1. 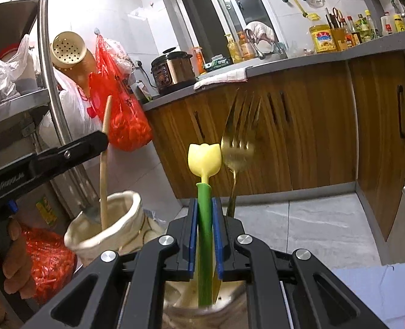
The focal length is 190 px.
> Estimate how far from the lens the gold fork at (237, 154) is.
About 6.0 inches.
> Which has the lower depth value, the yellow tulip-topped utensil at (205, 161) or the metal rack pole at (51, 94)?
I'd say the yellow tulip-topped utensil.
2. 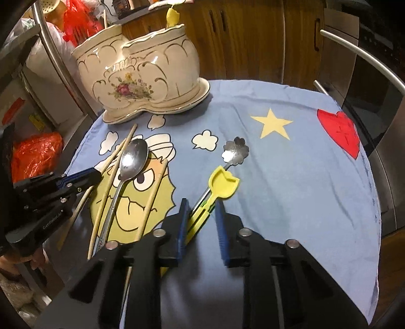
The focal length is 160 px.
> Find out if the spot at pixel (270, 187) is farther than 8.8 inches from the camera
No
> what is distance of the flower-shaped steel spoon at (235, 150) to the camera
Roughly 6.1 inches.
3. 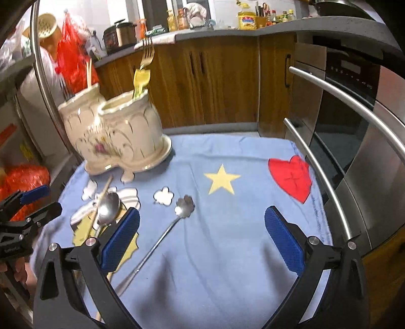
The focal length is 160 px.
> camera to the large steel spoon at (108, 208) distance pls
Its depth is about 7.3 inches.
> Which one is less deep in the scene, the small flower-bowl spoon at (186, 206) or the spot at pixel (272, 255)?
the spot at pixel (272, 255)
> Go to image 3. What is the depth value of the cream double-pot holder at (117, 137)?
The cream double-pot holder at (117, 137) sits about 7.2 inches away.
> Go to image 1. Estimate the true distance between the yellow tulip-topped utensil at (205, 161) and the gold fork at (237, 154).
They're about 1.2 inches apart.
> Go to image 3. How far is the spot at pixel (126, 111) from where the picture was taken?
Roughly 6.7 inches.
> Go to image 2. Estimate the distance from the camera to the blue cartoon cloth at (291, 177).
About 5.0 inches.
